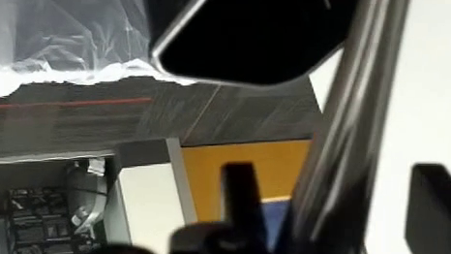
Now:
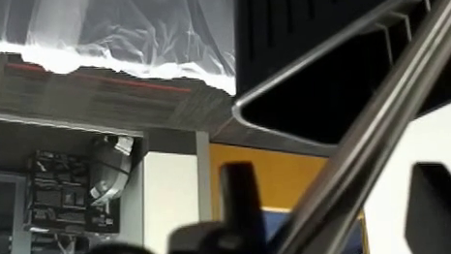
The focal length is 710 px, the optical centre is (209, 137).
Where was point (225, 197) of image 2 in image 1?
on the gripper
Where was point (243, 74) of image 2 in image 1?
[154, 18]
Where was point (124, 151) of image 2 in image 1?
[97, 173]
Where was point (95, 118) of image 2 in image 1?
[61, 145]
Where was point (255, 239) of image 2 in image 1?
on the gripper
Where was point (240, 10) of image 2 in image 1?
out of view
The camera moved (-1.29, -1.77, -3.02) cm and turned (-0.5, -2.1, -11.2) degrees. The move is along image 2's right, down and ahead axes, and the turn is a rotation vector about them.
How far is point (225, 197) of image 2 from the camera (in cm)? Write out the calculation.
In image 1: it moves with the camera, so can't triangulate
Depth ~ 15.1 cm
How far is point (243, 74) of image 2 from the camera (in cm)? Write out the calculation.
In image 1: (154, 18)
Lens distortion: small
Without the rotation = (154, 18) rotated by (0.5, 2.1, 11.2) degrees = (205, 6)
Shift in y = 6 - 74 = -68 px
Pixels from centre = 6 - 137 = -131 px
Depth = (focal length * move down - pixels from centre * move ahead) / shift = (710 * (-1.77) - (-131) * (-3.02)) / (-68) = (-1256.7 - 395.62) / (-68) = -1652.32 / (-68) = 24.3 cm
